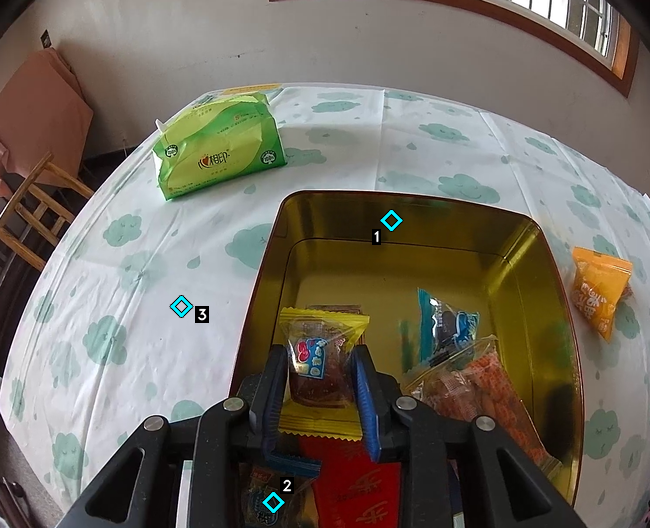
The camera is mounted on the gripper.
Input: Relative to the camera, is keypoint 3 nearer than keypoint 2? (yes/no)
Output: No
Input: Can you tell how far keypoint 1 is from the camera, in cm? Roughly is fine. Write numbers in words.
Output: Seventeen centimetres
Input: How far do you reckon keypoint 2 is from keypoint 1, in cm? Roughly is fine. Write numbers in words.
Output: Eighteen centimetres
